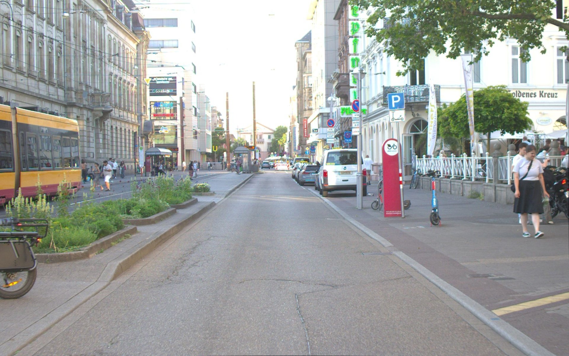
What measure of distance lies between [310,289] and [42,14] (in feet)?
213

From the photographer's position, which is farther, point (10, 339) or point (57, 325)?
point (57, 325)

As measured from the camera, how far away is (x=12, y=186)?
3087cm

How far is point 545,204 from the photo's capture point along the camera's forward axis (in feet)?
61.0

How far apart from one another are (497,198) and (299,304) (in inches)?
908

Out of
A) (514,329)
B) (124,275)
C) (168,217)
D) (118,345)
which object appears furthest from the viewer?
(168,217)

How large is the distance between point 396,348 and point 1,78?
188 feet

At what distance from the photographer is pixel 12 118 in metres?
31.2

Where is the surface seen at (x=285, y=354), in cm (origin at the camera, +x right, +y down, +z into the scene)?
(2, 143, 817)

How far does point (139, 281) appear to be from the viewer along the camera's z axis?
43.7 feet

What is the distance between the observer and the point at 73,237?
15368 mm

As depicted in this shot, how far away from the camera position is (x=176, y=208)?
87.7 feet

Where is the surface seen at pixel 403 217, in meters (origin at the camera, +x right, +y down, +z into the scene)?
(3.16, 1.11, 26.66)

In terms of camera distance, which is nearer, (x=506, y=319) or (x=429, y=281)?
(x=506, y=319)

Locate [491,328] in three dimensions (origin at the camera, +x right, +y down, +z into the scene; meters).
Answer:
(1.95, 1.43, 9.48)

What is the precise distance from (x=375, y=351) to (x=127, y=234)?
10651 millimetres

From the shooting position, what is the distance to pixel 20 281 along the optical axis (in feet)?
35.8

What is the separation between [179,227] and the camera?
21.6 metres

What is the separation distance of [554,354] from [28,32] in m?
65.7

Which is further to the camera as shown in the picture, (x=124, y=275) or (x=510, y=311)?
(x=124, y=275)

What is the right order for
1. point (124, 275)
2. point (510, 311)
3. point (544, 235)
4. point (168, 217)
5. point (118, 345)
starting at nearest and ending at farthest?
1. point (118, 345)
2. point (510, 311)
3. point (124, 275)
4. point (544, 235)
5. point (168, 217)

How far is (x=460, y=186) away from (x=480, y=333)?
30.7m

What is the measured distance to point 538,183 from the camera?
61.2 ft
